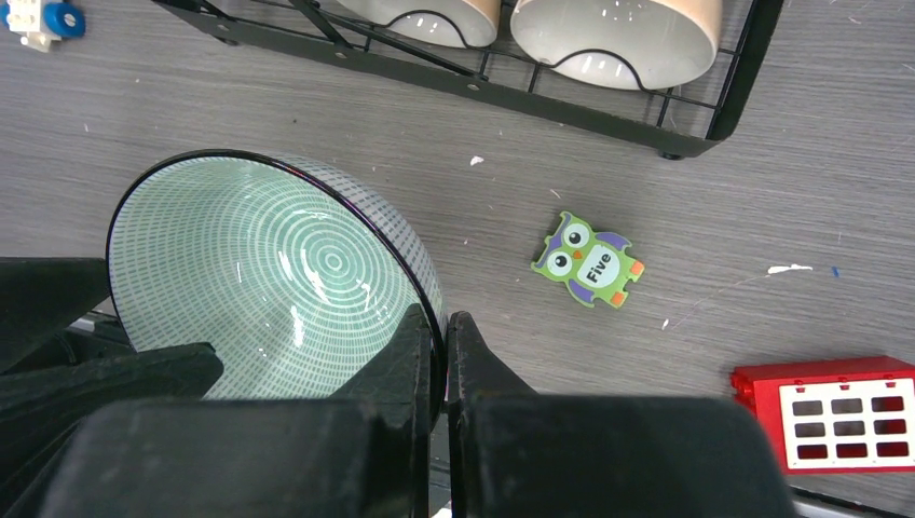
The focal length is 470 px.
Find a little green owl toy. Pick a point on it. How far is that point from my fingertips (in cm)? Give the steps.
Where the fingertips would meet: at (442, 321), depth ~ 14.9 cm
Little green owl toy: at (586, 261), depth ~ 32.9 cm
Forward = object depth - fingertip depth = 32.9 - 14.9 = 18.0 cm
Right of the fingertips ~ 9.8 cm
Down from the fingertips ~ -2.0 cm
Distance = sqrt(forward**2 + right**2 + down**2) = sqrt(18.0**2 + 9.8**2 + (-2.0)**2) = 20.6 cm
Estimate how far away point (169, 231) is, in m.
0.150
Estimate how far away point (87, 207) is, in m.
0.431
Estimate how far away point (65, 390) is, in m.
0.109
